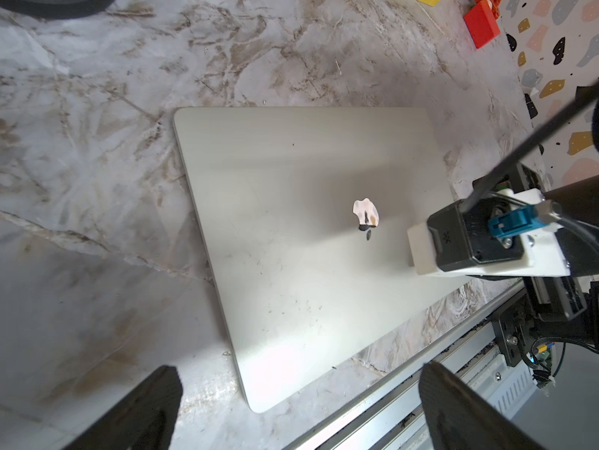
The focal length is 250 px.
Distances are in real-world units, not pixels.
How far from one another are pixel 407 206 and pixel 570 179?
20.23 inches

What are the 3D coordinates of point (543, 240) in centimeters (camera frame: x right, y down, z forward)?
(15.1, 0.9, 15.5)

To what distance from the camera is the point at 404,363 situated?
254 mm

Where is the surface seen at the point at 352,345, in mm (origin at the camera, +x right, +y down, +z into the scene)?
(47, 101, 222)

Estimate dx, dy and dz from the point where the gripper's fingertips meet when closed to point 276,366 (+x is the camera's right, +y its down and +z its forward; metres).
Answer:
(-0.017, 0.046, 0.092)

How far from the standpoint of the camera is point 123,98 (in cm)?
17.7

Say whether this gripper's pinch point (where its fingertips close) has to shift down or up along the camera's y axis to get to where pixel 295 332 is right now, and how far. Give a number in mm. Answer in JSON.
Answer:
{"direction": "down", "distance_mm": 26}

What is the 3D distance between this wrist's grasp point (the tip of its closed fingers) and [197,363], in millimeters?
108

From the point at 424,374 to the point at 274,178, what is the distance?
168mm

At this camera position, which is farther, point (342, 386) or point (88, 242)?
point (342, 386)

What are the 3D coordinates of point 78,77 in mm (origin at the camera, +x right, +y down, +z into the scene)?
(-142, -89, 166)

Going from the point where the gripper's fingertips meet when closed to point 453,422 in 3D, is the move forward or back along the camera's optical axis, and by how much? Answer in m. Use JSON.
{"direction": "back", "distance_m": 0.021}

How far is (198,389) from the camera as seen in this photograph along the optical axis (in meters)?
0.17

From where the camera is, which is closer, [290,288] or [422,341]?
[290,288]

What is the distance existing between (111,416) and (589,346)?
49.0cm

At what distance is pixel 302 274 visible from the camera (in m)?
0.21

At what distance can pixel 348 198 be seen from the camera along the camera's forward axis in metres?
0.25

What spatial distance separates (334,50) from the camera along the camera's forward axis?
11.07 inches

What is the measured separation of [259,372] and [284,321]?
37mm

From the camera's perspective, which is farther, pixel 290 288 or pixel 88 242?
pixel 290 288

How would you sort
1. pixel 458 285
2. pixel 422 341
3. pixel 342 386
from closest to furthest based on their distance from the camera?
pixel 342 386 → pixel 422 341 → pixel 458 285

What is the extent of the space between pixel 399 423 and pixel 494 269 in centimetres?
19.6

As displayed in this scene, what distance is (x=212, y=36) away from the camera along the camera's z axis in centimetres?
21.6

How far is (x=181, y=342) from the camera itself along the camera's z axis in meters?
0.17

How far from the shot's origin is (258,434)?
0.583ft

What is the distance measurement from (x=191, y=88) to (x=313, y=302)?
7.34 inches

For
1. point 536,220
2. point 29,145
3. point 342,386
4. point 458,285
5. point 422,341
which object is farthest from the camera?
point 458,285
